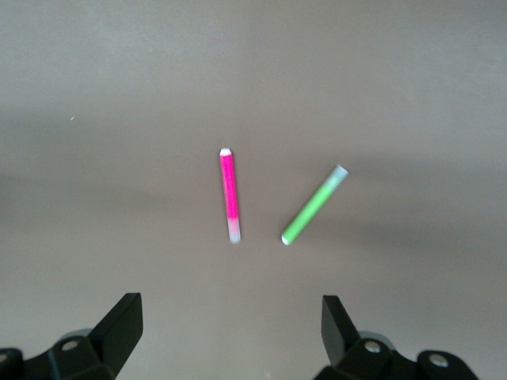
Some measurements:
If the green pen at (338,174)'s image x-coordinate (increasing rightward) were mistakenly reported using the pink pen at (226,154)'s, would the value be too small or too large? Too small
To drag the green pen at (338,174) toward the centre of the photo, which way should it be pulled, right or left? Left
